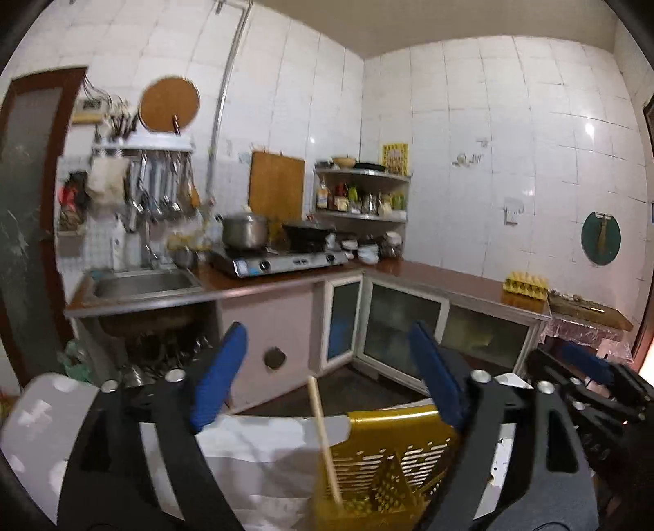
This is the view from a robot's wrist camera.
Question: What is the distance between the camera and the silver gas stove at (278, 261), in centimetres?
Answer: 117.0 centimetres.

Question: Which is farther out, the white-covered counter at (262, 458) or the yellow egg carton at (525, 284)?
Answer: The yellow egg carton.

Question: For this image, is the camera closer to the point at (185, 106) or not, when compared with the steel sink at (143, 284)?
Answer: Nope.

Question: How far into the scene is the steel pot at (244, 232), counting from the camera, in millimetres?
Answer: 1154 millimetres.

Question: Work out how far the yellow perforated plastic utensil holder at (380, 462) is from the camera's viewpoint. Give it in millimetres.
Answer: 190 millimetres.

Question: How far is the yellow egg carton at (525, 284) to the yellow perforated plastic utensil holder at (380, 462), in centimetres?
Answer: 139.4 centimetres.

